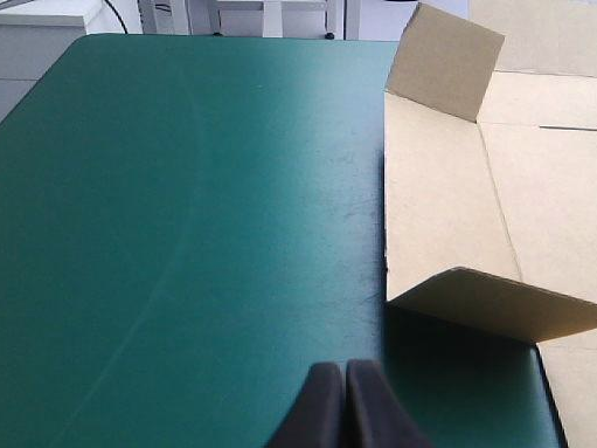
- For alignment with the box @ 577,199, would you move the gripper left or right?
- right
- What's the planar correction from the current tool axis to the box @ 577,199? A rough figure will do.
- right by 8in, down by 2in
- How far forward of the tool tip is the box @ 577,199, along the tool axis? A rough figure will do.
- roughly 14in
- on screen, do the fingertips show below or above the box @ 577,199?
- below
